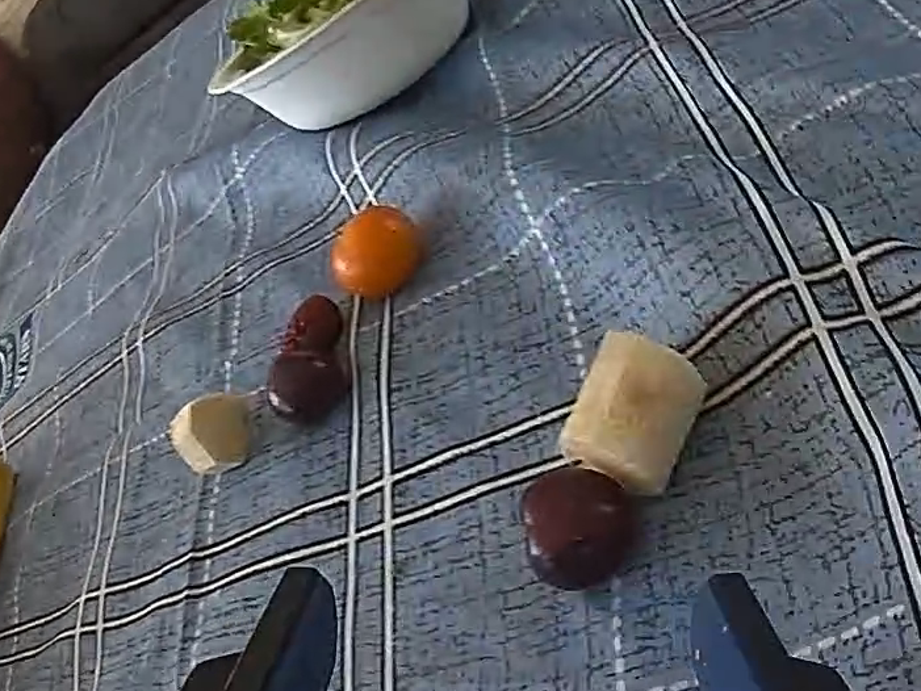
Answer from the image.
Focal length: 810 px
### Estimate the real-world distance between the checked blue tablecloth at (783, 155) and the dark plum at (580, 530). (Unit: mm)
Around 133 mm

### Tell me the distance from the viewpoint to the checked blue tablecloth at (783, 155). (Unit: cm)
Around 23.3 cm

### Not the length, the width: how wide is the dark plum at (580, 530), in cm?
Around 2.8 cm

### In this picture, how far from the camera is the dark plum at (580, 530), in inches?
Around 7.3 in

